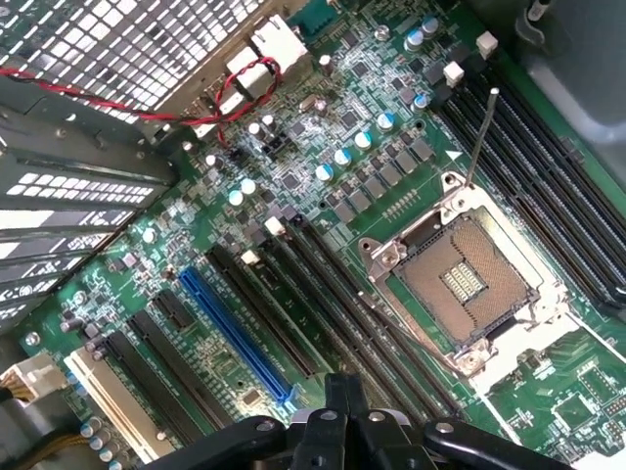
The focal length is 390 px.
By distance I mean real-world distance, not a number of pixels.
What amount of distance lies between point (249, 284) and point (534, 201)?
15.9 centimetres

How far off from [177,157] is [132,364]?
0.12m

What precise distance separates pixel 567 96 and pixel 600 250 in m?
0.08

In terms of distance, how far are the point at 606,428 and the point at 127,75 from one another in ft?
0.95

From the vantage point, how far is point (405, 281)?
0.21 m

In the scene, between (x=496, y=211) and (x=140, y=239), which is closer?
(x=496, y=211)

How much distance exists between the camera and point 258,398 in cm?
22.3

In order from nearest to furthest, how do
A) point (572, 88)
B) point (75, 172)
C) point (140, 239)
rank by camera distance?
point (75, 172)
point (572, 88)
point (140, 239)

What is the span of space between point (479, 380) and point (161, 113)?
0.688ft

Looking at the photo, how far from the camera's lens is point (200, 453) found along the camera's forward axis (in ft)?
0.27

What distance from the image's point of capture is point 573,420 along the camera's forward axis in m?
0.20

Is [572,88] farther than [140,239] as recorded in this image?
No

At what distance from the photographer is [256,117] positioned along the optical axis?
0.21 meters

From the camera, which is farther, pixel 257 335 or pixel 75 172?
pixel 257 335

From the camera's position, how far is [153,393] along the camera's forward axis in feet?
0.73

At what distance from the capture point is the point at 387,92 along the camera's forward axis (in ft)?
0.67

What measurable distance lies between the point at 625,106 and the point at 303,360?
191mm

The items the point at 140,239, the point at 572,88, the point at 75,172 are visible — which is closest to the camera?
the point at 75,172

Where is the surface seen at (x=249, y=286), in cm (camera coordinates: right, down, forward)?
(-3.4, 2.6, 21.3)

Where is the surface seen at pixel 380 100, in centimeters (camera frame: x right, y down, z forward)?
(3.7, -7.5, 20.6)

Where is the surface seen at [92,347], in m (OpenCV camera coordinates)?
(-0.126, 0.062, 0.219)

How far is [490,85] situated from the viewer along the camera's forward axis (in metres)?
0.20

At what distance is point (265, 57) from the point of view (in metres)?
0.18
